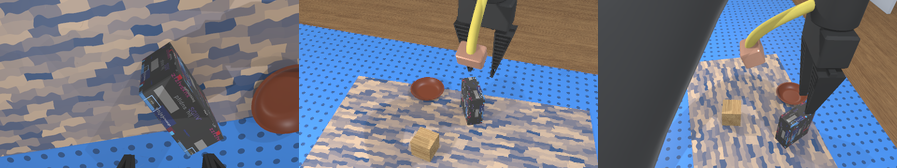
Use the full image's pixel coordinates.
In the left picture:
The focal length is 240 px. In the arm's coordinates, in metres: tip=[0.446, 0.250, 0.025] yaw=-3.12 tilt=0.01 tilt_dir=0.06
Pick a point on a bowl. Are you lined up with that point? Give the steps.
Bowl: at (278, 101)
Going straight down, the gripper lands at: (164, 120)
Offset right in the image ≈ 0.120 m
Offset up in the image ≈ -0.026 m (measured in the arm's xy plane; from this camera angle, the point appears above the landing spot)
Image right, in the arm's axes = (cos(yaw), sin(yaw)) = (cos(-3.12), sin(-3.12)) = (-1.000, -0.022)
Image up, in the arm's axes = (-sin(yaw), cos(yaw)) = (0.022, -1.000)
Move = offset right · image right + offset up · image up = 0.120 · (-1.000, -0.022) + (-0.026) · (0.022, -1.000) = (-0.121, 0.023) m
Target = tip + move = (0.446, 0.250) + (-0.121, 0.023) = (0.325, 0.273) m
Length of the move = √((-0.121)² + 0.023²) = 0.123 m
Lined up (within 0.02 m)? 0.123 ≥ 0.02, so no
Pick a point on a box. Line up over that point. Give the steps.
Box: at (178, 101)
Going straight down, the gripper lands at: (164, 120)
Offset right in the image ≈ 0.009 m
Offset up in the image ≈ 0.016 m
Image right, in the arm's axes = (cos(yaw), sin(yaw)) = (cos(-3.12), sin(-3.12)) = (-1.000, -0.022)
Image up, in the arm's axes = (-sin(yaw), cos(yaw)) = (0.022, -1.000)
Move = offset right · image right + offset up · image up = 0.009 · (-1.000, -0.022) + 0.016 · (0.022, -1.000) = (-0.009, -0.016) m
Target = tip + move = (0.446, 0.250) + (-0.009, -0.016) = (0.437, 0.234) m
Length of the move = √((-0.009)² + (-0.016)²) = 0.018 m
Lined up to begin with (within 0.02 m)? 0.018 < 0.02, so yes
